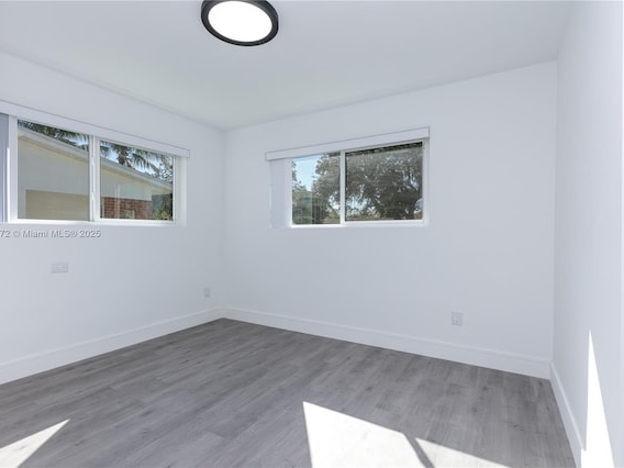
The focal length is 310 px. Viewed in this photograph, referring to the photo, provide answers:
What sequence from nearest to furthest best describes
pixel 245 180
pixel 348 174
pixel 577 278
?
1. pixel 577 278
2. pixel 348 174
3. pixel 245 180

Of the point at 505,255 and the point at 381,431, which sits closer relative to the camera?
the point at 381,431

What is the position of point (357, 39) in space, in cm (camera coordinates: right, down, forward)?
(35, -150, 241)

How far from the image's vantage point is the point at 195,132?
4.28 meters

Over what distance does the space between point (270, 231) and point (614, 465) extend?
3668 mm

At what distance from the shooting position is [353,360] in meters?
3.11

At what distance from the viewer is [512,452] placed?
5.87 feet

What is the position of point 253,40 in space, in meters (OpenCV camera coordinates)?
(-0.43, -1.41, 2.28)

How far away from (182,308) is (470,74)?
4.20 m

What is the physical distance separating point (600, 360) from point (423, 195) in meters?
2.22

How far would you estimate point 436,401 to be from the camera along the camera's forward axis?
234cm

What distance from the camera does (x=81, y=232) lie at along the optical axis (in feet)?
10.1

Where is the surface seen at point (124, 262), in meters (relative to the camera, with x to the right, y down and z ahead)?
(-2.08, 0.31, 3.46)

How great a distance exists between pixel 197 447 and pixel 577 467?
2.06 m

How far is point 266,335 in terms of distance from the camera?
3.86 meters

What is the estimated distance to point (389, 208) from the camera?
3.55 meters

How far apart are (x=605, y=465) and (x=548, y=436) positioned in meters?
0.81

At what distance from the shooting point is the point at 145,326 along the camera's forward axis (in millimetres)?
3640

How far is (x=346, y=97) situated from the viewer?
3.46 m

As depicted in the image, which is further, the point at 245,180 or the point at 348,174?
the point at 245,180

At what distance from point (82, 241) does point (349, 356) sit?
292 cm

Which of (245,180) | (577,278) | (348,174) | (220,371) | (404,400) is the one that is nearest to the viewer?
(577,278)

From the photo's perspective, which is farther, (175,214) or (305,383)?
(175,214)
